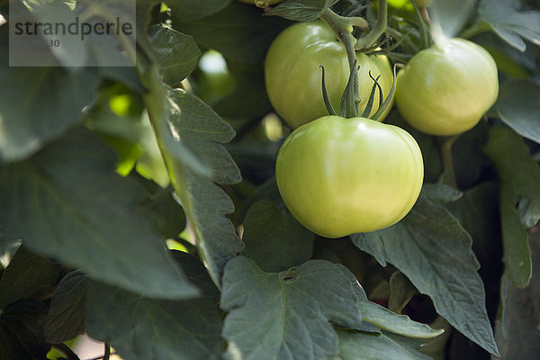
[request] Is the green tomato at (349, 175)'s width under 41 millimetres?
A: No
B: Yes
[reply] A
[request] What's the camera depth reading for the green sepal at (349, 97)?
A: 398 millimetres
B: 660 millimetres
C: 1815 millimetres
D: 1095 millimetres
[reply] A
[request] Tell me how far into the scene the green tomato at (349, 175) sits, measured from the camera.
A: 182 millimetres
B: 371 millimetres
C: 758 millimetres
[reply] B
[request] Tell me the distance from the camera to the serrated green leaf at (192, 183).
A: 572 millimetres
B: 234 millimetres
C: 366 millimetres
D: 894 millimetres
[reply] C
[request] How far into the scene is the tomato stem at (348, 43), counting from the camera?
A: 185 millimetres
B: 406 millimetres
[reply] B
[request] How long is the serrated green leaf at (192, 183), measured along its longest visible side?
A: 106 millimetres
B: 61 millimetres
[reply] A
